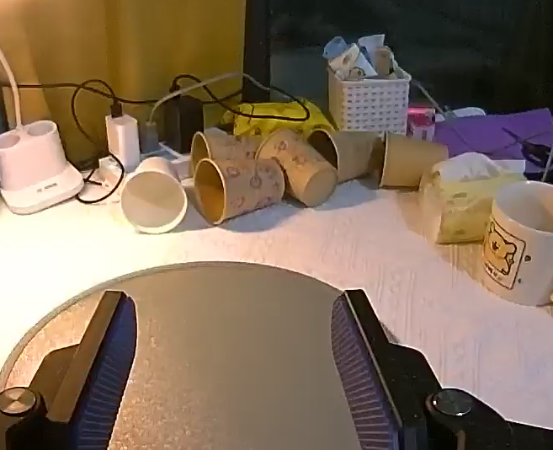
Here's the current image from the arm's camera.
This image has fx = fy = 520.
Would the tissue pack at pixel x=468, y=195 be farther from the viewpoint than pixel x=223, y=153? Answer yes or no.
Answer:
no
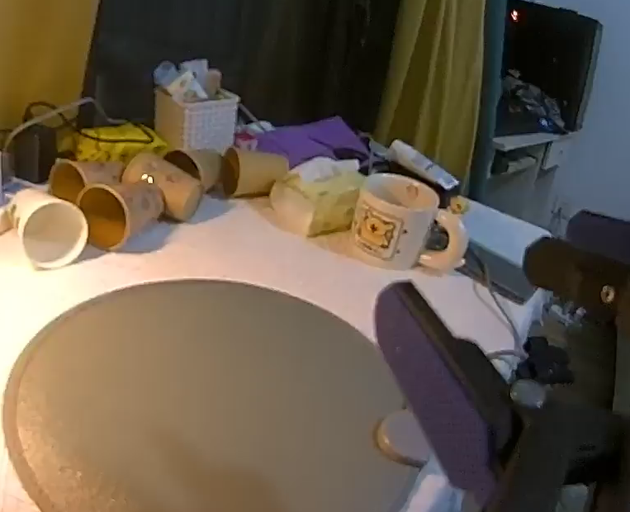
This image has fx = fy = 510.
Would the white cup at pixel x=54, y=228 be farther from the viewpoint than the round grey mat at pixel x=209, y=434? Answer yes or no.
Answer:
yes
